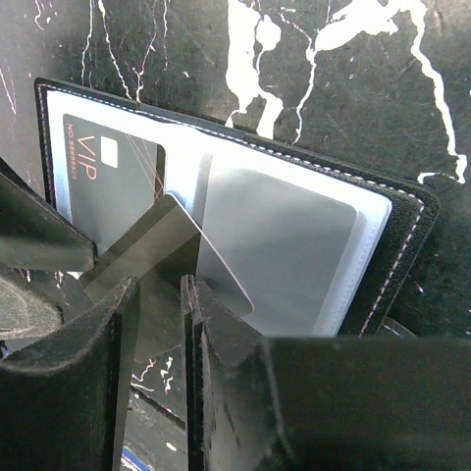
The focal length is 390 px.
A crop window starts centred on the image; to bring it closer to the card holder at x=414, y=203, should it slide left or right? right
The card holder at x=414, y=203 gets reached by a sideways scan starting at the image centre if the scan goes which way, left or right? right
